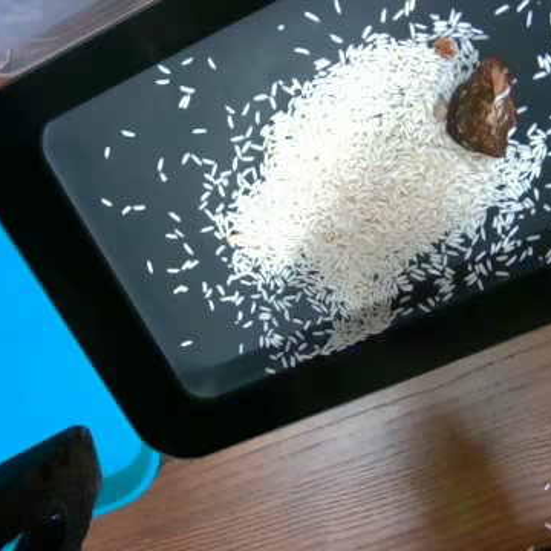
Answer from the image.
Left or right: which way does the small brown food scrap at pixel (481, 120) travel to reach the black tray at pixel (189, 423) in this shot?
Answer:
left
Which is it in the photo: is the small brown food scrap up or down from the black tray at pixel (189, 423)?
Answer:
up
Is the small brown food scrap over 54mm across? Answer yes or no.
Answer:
no
